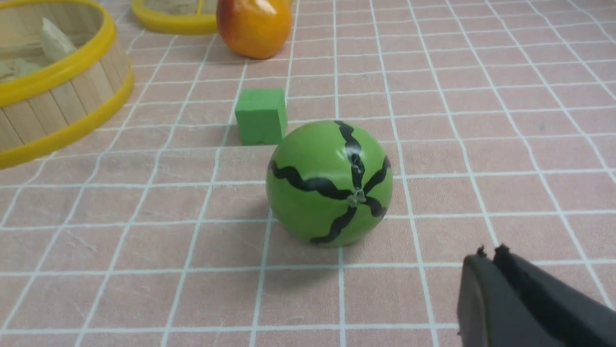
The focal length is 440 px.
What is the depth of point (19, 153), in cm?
36.4
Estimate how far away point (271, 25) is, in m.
0.454
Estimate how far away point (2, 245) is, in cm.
30.1
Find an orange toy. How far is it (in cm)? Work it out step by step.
Location: (253, 20)
Edge pixels: (218, 29), (291, 29)
Size in pixels = 291 − 218 = 73 px
Actual size ≈ 7.7 cm
Depth = focal length × actual size ÷ size in pixels = 440 × 7.7 ÷ 73 = 46.4 cm
